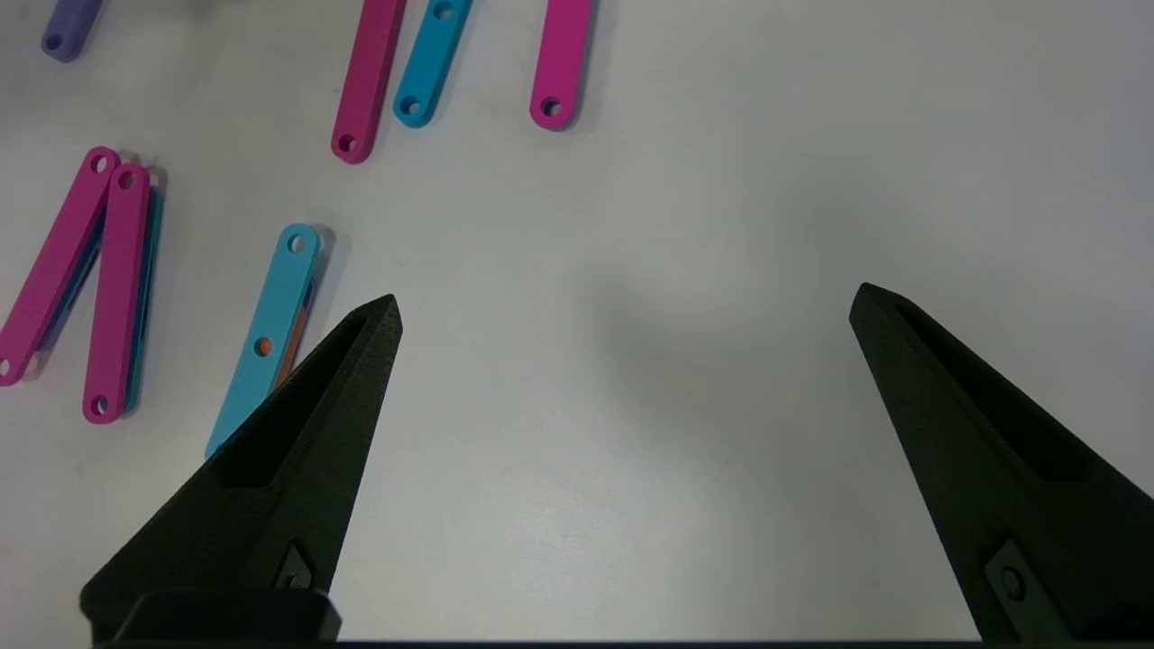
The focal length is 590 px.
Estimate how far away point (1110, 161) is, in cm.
23.4
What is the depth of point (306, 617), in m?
0.060
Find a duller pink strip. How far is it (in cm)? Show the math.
Position in the image: (126, 219)
Endpoints: (102, 423), (133, 164)
Size in pixels = √((133 − 102)² + (423 − 164)²) = 261 px
Physical size ≈ 12.8 cm
Distance = focal length × physical size ÷ size in pixels = 590 × 12.8 ÷ 261 = 28.9 cm
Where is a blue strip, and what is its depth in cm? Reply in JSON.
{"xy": [286, 291], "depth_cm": 26.9}
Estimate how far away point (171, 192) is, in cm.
30.0
